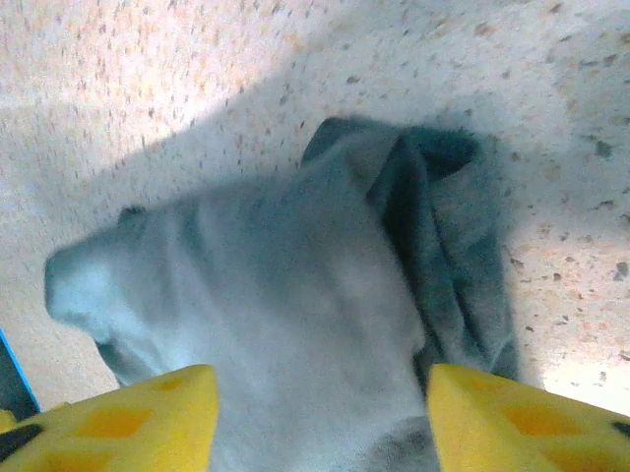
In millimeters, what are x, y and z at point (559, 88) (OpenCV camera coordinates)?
(60, -37, 93)

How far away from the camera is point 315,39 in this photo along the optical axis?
0.409 feet

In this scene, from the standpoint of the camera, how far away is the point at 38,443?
59 millimetres

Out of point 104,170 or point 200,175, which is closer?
point 200,175

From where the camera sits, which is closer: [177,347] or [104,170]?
[177,347]

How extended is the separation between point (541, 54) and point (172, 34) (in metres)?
0.139

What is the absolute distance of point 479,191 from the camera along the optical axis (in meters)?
0.104

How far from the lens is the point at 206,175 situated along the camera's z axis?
17.7cm

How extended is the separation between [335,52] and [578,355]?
118 mm

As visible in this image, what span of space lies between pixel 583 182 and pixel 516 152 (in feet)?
0.058

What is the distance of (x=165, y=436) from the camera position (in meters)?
0.065

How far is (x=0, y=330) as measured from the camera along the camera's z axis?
527 mm

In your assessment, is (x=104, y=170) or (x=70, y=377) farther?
(x=70, y=377)

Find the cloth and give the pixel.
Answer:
(296, 325)

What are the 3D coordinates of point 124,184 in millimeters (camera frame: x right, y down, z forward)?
(-110, -32, 219)

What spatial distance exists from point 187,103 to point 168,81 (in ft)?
0.047

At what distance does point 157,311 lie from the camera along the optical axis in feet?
0.486

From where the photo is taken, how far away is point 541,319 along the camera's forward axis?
114mm
